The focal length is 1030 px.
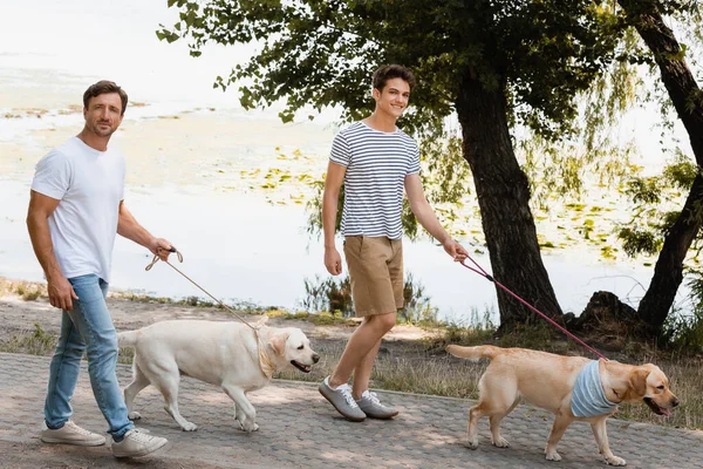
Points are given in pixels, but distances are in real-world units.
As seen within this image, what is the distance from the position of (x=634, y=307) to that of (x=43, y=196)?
1118 centimetres

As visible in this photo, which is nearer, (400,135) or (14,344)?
(400,135)

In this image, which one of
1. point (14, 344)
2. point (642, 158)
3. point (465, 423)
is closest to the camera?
point (465, 423)

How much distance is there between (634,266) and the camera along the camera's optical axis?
760 inches

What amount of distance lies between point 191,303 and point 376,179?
10482 mm

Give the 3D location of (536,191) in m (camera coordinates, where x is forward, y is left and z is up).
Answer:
(17.53, -3.13, 0.72)

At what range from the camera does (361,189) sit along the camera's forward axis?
6.88 m

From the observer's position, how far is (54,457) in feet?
19.3

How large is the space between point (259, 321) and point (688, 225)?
30.2 ft

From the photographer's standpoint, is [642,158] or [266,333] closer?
[266,333]

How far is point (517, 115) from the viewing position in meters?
16.0

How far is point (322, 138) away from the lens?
84.9 feet

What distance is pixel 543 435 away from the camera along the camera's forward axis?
24.0 feet

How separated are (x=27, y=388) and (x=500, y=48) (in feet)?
26.0

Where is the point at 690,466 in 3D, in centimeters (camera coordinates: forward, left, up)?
(673, -221, -150)

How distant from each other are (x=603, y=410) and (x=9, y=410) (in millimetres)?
3879

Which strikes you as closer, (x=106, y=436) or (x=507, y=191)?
(x=106, y=436)

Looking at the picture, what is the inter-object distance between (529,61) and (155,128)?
650 inches

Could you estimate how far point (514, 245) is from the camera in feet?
45.9

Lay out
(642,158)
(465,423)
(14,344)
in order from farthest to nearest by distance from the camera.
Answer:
(642,158) → (14,344) → (465,423)

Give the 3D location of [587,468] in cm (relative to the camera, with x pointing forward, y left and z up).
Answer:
(648, -148, -146)

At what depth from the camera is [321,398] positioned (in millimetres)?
8016

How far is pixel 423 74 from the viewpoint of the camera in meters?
14.1
